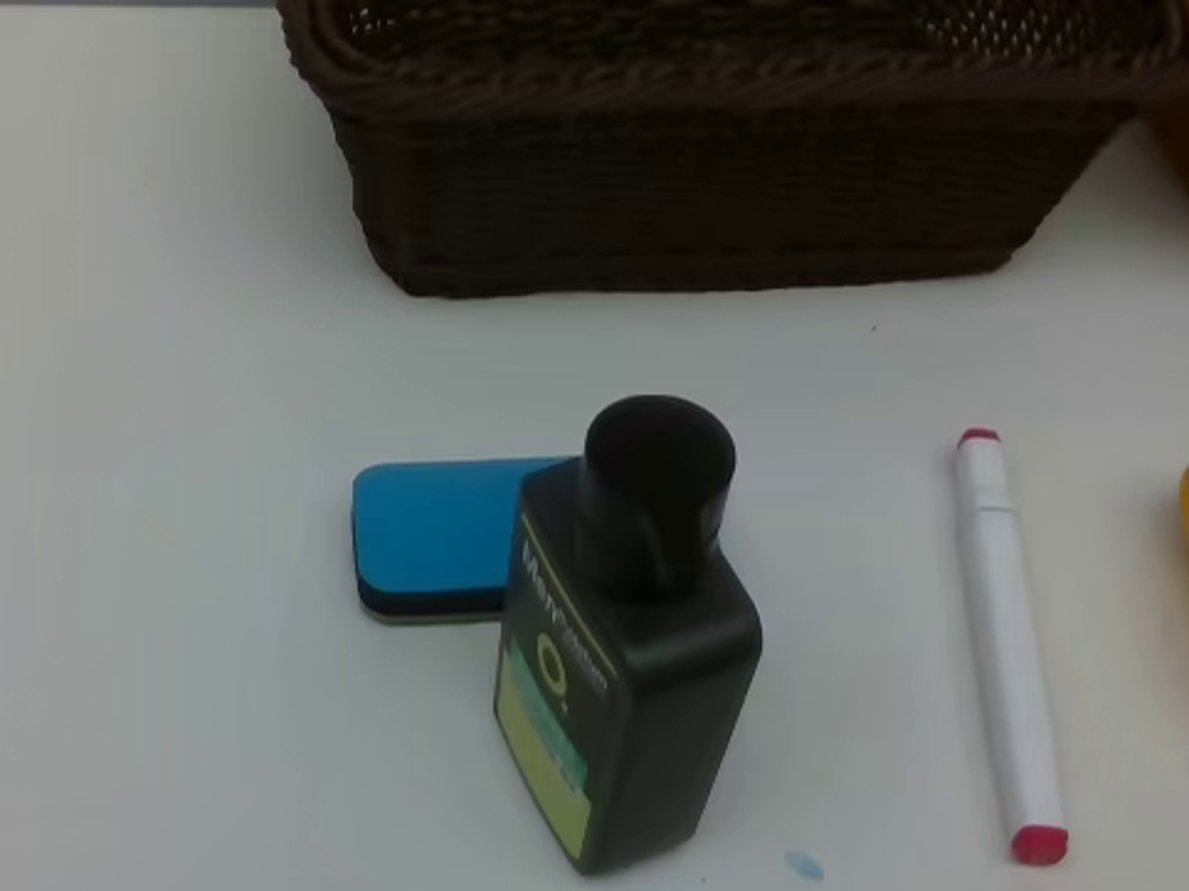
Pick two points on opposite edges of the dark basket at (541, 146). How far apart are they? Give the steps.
True span ~ 24.5 cm
Edges: (344, 148), (1096, 148)
Span in the image = 1096 - 344 = 752 px
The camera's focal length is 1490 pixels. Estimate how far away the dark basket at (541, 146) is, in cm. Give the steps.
Distance from the camera = focal length * true span / span in the image = 1490 * 24.5 / 752 = 48.5 cm
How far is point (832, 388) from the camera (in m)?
0.513
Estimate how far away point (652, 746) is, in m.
0.344
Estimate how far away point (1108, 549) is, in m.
0.479
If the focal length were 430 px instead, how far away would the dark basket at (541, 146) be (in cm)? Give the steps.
Distance from the camera = focal length * true span / span in the image = 430 * 24.5 / 752 = 14.0 cm
